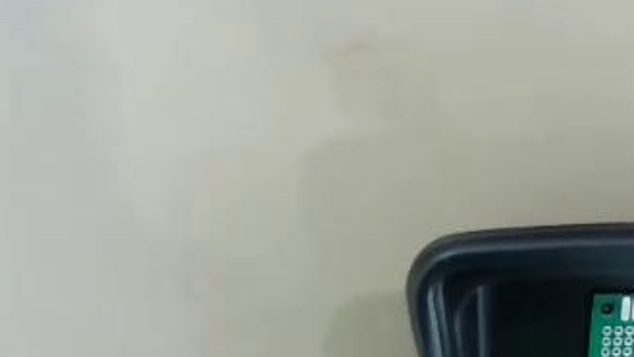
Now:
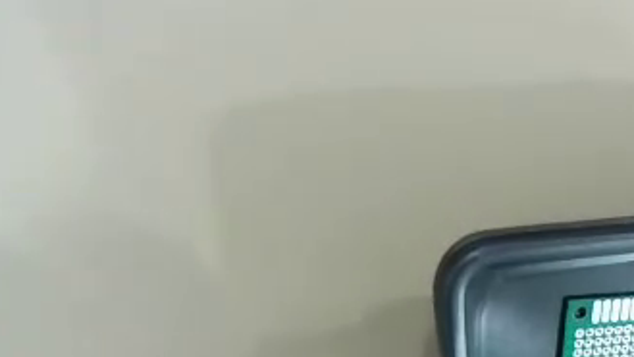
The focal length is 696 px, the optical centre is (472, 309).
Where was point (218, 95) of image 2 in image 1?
out of view
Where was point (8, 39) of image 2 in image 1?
out of view
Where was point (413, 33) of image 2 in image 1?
out of view
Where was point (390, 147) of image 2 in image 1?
out of view
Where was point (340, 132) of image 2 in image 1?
out of view
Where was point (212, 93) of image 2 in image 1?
out of view
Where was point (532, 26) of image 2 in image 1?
out of view
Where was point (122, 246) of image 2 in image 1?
out of view
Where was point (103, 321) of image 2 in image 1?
out of view
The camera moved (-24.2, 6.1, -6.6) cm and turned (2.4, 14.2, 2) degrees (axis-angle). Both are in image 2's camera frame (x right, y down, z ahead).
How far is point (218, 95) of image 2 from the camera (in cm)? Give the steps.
Same point in image 1: out of view, so can't triangulate
Estimated depth ≈ 13.1 cm
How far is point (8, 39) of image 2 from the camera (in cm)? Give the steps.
Same point in image 1: out of view, so can't triangulate
Estimated depth ≈ 11.3 cm
